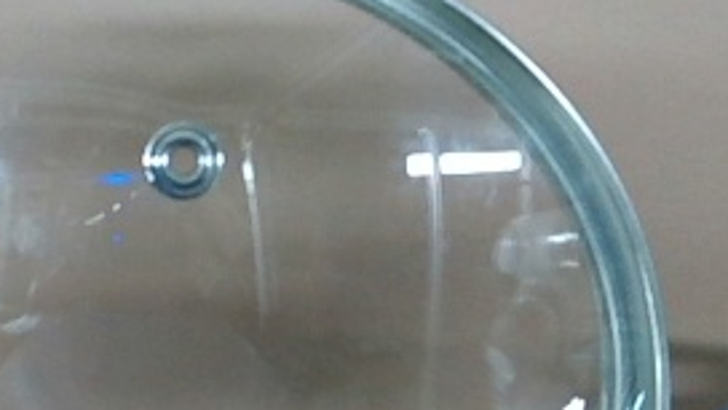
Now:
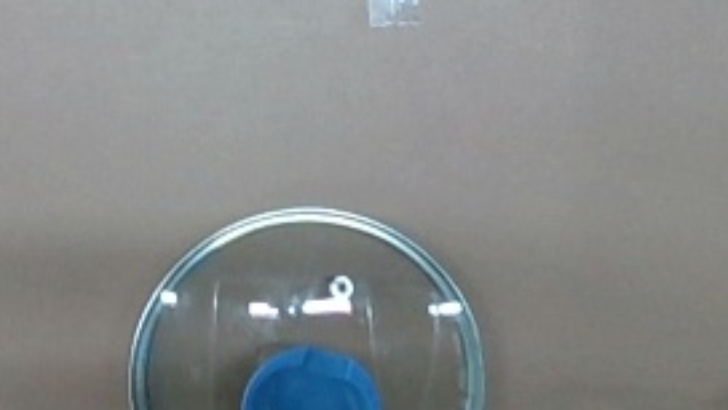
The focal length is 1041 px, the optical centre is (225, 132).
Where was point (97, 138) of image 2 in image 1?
out of view
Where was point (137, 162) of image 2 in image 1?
out of view
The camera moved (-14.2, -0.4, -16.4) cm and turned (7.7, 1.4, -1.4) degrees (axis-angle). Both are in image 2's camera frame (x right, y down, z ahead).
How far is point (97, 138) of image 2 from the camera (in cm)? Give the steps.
Same point in image 1: out of view, so can't triangulate
Estimated depth ~ 50.2 cm
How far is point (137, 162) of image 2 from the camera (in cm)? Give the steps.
Same point in image 1: out of view, so can't triangulate
Estimated depth ~ 50.2 cm
